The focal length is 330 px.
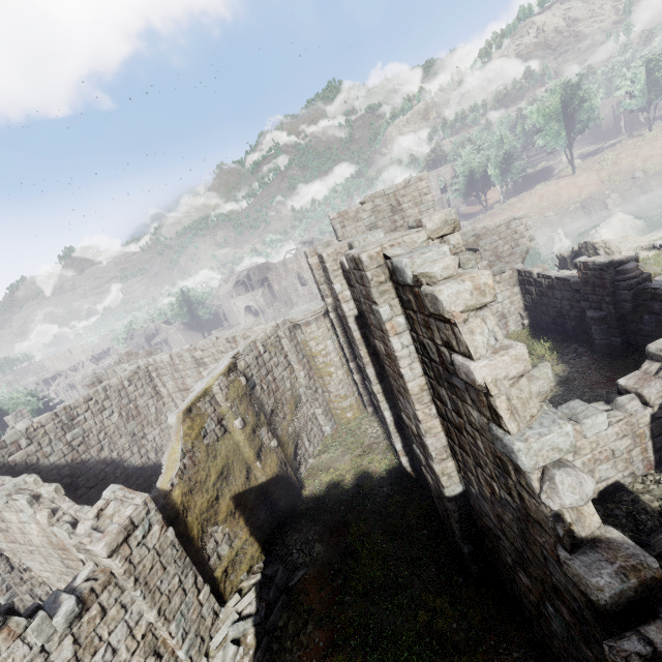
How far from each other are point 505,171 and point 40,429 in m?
62.8

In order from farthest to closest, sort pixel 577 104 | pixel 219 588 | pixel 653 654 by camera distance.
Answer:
pixel 577 104, pixel 219 588, pixel 653 654

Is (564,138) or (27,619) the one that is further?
(564,138)

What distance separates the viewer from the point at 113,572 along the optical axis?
7.44 m

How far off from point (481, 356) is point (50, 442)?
18414mm

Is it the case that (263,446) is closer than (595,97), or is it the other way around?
(263,446)

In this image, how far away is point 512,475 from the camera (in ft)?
15.1

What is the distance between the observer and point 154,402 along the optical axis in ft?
64.0

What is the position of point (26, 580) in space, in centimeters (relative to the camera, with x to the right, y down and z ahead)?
(-1117, 916, 1214)

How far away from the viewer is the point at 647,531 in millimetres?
7398

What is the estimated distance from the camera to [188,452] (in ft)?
31.8

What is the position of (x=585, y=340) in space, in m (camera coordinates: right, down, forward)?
(11.07, 0.43, 14.38)

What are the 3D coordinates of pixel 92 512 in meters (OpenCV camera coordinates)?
(-5.76, 4.38, 7.99)

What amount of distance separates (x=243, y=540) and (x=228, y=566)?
0.83 metres

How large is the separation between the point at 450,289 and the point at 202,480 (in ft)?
30.2

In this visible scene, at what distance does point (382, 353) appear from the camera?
7.41 meters

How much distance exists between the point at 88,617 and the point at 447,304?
9457 mm

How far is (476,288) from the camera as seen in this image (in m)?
4.38

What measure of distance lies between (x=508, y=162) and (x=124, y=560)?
6316cm

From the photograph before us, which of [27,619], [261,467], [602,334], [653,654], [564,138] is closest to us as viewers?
[653,654]

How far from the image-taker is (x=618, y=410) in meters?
8.16

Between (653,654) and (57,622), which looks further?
(57,622)

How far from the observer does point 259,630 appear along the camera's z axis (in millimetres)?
9086
